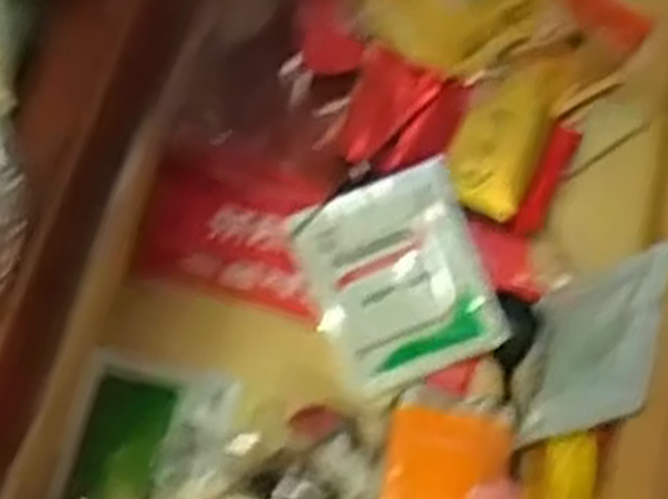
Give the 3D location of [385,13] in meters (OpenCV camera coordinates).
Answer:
(0.024, -0.111, 0.568)

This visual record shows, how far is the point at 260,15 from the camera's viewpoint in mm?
601

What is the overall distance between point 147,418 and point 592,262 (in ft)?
0.708

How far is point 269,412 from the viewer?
1.733 ft

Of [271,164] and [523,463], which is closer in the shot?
[523,463]

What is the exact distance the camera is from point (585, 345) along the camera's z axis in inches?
19.60

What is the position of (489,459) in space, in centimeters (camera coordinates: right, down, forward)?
(6.5, 8.8, 49.9)

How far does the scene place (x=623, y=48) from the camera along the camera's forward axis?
1.925 ft

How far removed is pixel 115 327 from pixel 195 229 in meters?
0.062

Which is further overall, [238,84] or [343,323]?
[238,84]

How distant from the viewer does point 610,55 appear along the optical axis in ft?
1.923

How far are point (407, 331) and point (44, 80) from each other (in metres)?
0.224

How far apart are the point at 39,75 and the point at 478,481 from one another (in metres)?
0.249

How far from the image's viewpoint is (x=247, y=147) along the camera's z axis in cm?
57.0

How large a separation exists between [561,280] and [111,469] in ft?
0.722

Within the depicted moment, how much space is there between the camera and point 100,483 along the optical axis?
52.3cm

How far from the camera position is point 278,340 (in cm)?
54.1

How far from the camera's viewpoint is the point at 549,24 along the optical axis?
57.8 centimetres

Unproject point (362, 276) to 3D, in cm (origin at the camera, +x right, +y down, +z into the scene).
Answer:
(1.2, 1.2, 53.1)

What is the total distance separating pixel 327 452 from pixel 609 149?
7.84 inches
